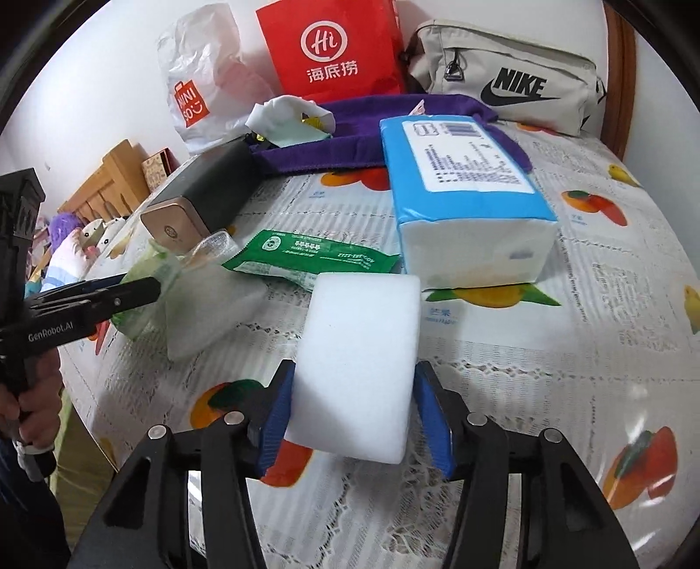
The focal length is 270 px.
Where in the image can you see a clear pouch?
(210, 307)

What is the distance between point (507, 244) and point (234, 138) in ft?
1.835

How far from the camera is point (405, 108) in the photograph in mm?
351

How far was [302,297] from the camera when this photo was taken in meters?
0.172

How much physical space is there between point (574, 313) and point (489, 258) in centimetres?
7.3

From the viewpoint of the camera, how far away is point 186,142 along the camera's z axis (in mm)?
461

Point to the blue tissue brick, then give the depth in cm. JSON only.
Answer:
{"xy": [464, 188], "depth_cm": 12.2}

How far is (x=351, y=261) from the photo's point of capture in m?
0.177

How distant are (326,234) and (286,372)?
131 mm

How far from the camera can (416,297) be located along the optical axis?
0.115 meters

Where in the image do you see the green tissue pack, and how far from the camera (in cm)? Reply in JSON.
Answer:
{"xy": [149, 315], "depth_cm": 15.4}

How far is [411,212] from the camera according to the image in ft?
0.392

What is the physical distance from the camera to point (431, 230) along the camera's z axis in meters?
0.119

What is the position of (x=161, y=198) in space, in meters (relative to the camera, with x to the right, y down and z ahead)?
(-0.188, -0.096, 0.198)

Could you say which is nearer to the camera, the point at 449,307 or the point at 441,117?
the point at 449,307

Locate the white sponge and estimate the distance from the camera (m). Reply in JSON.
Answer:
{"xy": [361, 363], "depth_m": 0.106}

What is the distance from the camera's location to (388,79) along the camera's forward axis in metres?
0.345

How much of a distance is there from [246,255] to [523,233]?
0.195 metres

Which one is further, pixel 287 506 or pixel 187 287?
pixel 187 287

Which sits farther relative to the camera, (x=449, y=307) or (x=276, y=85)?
(x=276, y=85)

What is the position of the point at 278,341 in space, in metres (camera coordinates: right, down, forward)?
(-0.046, 0.026, 0.156)
